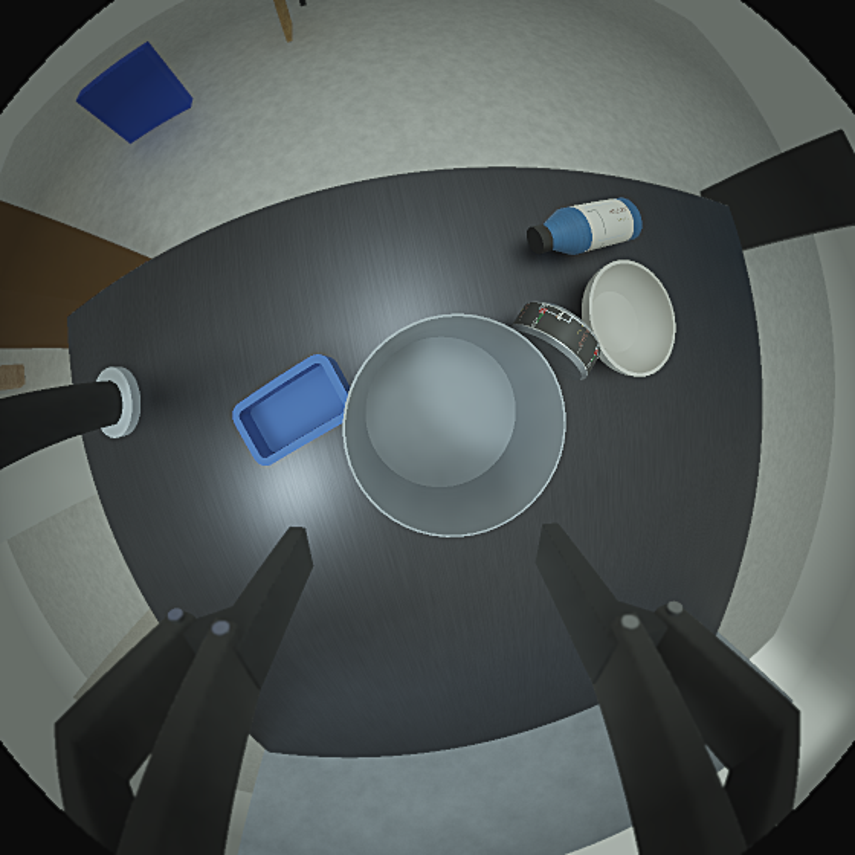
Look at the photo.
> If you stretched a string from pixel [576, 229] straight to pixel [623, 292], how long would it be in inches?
Approximately 4.3 in.
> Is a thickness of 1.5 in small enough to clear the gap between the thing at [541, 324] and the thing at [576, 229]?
Yes.
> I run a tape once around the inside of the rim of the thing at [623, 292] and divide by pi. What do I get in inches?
Approximately 4.7 in.
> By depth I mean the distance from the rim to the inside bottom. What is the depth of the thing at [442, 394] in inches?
Approximately 4.0 in.
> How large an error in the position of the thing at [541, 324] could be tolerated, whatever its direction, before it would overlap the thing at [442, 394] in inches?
Approximately 0.8 in.
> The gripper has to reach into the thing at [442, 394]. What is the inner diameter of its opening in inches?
Approximately 6.2 in.
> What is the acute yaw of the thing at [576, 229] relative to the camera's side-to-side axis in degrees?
Approximately 24°.
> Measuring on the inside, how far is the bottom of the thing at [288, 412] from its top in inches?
Approximately 1.0 in.
